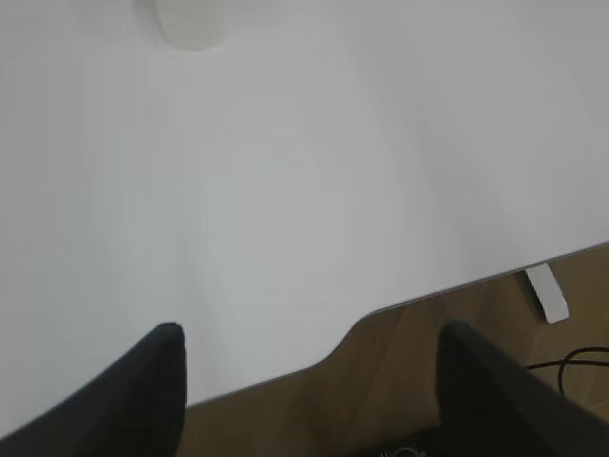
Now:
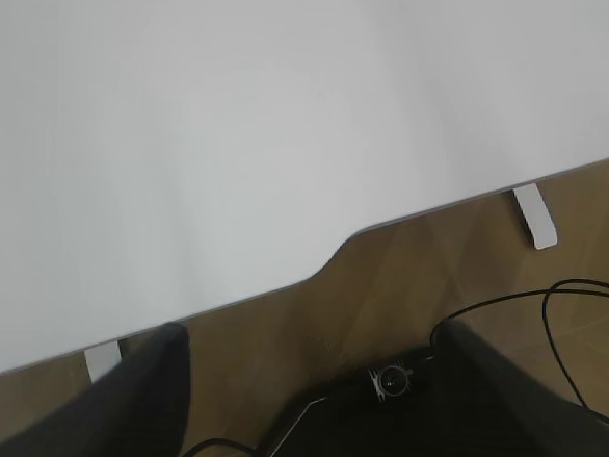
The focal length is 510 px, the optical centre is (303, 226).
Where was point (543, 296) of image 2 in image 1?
[558, 367]
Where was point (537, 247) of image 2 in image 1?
[549, 321]
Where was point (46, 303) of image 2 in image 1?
[58, 391]
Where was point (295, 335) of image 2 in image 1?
[304, 413]
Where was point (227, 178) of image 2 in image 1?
[238, 264]
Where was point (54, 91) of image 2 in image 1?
[78, 183]
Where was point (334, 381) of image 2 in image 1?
out of view
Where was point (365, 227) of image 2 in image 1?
[373, 311]
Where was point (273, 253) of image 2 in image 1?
[283, 338]
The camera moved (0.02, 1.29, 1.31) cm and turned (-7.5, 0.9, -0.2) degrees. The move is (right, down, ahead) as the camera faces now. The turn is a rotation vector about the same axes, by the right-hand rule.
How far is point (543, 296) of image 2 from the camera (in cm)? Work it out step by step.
Match in image 1: (558, 367)
Lens distortion: small
With the camera's turn undone = (558, 367) rotated by (7.5, -0.9, 0.2) degrees = (541, 297)
Disparity in x = 541 - 543 = -2 px, too small to triangulate
Depth by eye ~ 121.4 cm
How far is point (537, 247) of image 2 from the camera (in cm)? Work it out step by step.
Match in image 1: (549, 321)
Lens distortion: small
With the camera's turn undone = (549, 321) rotated by (7.5, -0.9, 0.2) degrees = (535, 254)
Disparity in y = 254 - 247 = 7 px, too small to triangulate
Depth by eye ~ 123.5 cm
